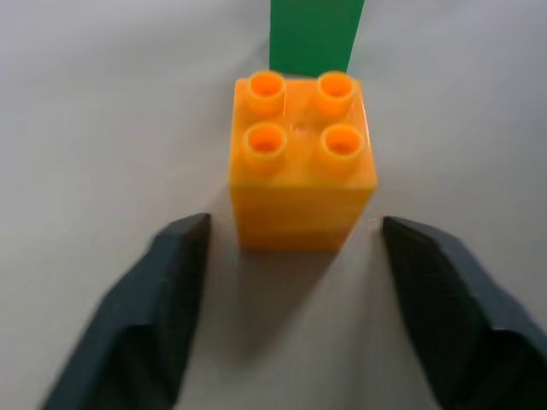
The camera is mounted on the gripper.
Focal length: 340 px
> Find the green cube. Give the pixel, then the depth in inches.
(315,34), 4.6 inches
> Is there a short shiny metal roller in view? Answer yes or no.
no
